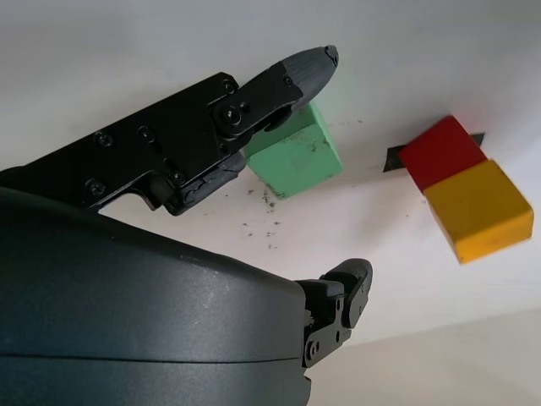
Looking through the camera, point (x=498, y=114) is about 25.7 centimeters away.
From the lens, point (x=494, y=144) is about 28.2 centimeters away.
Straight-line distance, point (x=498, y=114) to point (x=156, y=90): 25.1 centimeters.
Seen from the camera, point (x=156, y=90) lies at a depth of 19.5 centimeters.
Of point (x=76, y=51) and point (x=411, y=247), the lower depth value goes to point (x=76, y=51).
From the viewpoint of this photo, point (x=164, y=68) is 18.7 centimeters away.
